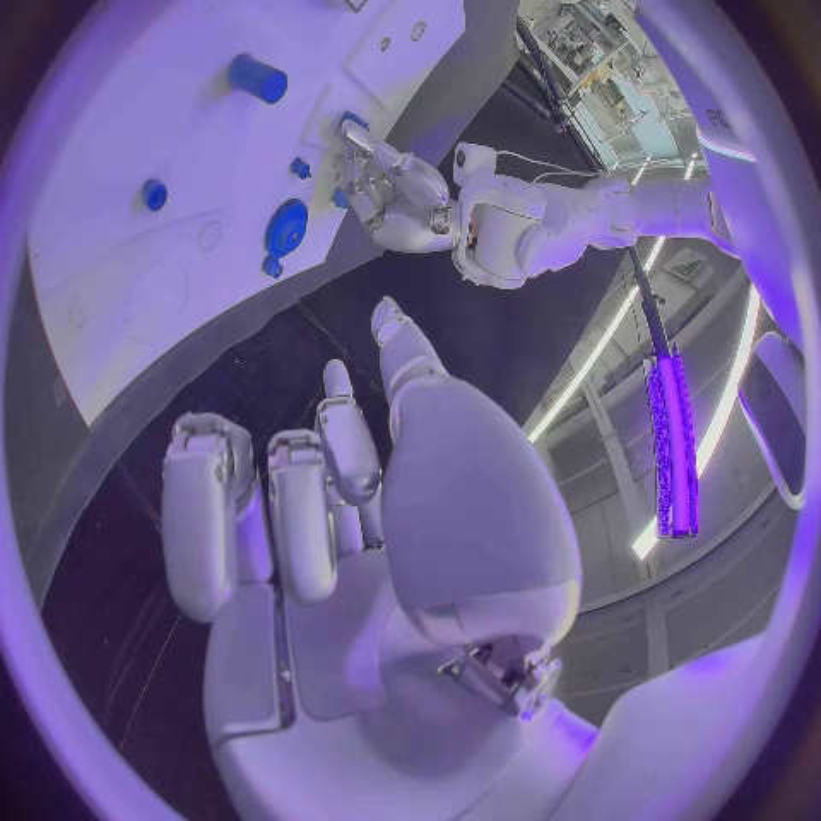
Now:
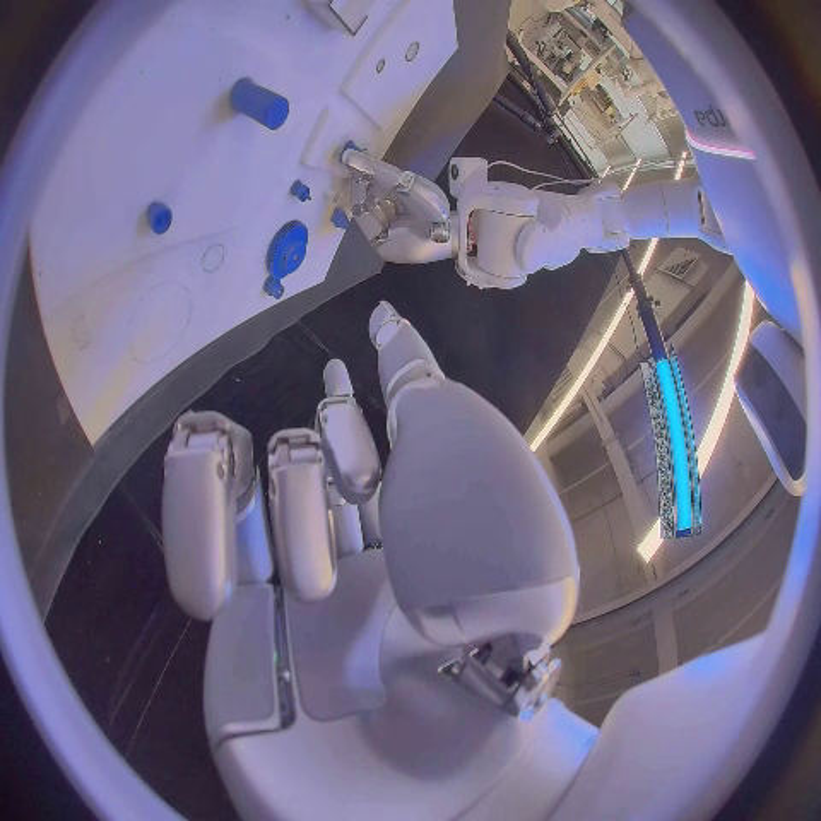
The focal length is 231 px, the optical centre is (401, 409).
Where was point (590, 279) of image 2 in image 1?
[595, 274]
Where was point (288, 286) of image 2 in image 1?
[287, 266]
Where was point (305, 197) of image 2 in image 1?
[305, 175]
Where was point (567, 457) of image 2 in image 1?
[565, 450]
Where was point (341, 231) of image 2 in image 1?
[342, 211]
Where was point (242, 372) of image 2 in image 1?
[240, 353]
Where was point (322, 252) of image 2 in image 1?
[322, 232]
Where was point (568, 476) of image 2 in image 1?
[566, 469]
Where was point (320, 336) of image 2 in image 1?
[320, 317]
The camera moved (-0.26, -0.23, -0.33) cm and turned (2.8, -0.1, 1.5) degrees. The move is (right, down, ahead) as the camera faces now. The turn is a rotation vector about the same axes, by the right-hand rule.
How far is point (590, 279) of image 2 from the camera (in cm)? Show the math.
Same point in image 1: (595, 274)
Lens distortion: too large to triangulate
Depth ≈ 102.3 cm
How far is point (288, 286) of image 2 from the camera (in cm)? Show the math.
Same point in image 1: (287, 266)
Lens distortion: too large to triangulate
Depth ≈ 29.6 cm
